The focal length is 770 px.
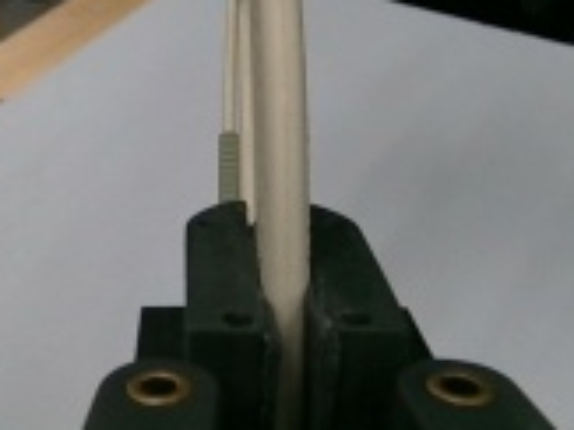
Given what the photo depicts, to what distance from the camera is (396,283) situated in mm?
401

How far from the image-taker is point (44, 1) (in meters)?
1.849

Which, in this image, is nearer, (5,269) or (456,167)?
(5,269)

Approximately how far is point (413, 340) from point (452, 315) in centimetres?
31.2

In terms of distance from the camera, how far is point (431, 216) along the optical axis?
0.437m

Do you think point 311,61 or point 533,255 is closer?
point 533,255

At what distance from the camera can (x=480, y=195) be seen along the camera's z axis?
1.465 feet

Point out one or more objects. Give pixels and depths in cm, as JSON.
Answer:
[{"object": "cream bar", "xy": [283, 118], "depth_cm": 8.9}]

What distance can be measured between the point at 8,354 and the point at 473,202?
0.868 ft

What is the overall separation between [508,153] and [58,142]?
0.282 meters

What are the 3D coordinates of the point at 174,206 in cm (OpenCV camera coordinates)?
(-6.7, -0.5, 44.7)

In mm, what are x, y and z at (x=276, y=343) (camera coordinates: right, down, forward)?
(-1, 14, 85)

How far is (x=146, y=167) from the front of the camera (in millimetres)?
472

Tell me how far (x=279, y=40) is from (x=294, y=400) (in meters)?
0.041

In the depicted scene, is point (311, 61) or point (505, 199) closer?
point (505, 199)

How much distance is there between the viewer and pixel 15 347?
14.66 inches

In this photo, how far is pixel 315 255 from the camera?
9.5cm

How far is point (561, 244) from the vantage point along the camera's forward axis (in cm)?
41.8
